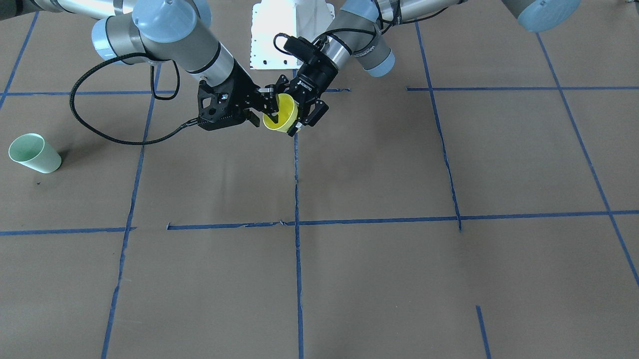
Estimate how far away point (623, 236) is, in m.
0.856
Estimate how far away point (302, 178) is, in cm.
88.2
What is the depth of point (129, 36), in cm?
51.8
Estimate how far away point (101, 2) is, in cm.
64.8
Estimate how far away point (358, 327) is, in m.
0.746
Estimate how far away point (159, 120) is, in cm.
93.1
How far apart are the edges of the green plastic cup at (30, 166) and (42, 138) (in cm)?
7.7
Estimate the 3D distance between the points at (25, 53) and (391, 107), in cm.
107.8
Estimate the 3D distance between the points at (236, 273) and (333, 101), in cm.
54.0
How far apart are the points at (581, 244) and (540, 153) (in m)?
0.258
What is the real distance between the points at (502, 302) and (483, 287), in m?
0.050
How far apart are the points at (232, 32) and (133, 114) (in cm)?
39.4
